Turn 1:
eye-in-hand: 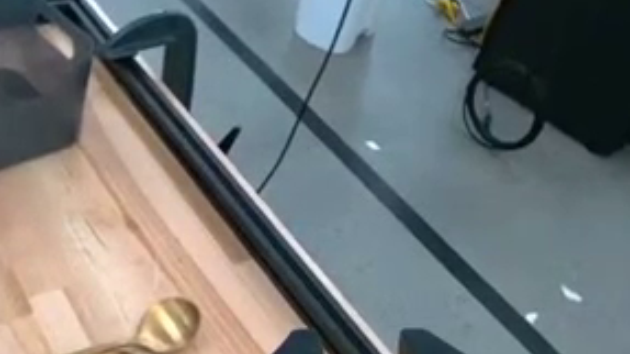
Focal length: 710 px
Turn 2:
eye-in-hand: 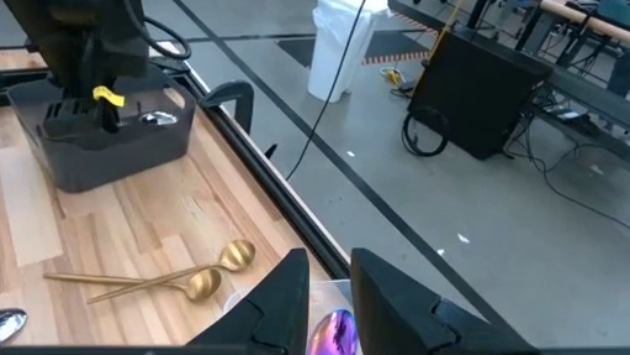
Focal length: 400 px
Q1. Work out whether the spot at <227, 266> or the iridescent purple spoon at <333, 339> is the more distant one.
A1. the spot at <227, 266>

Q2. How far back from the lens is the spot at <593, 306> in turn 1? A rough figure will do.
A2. around 1.8 m

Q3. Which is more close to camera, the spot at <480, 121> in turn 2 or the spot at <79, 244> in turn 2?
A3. the spot at <79, 244> in turn 2

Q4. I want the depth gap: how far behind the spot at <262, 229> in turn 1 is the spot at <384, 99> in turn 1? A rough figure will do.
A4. around 1.9 m

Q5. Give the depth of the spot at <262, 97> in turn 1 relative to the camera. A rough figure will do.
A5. around 2.2 m

